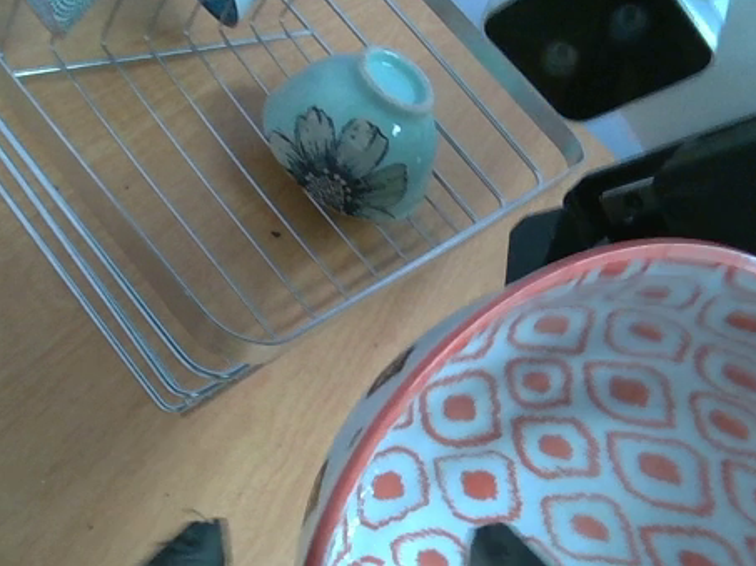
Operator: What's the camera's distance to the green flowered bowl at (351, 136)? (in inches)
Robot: 14.6 in.
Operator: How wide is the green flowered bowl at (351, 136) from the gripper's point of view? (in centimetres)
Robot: 10.5 cm.
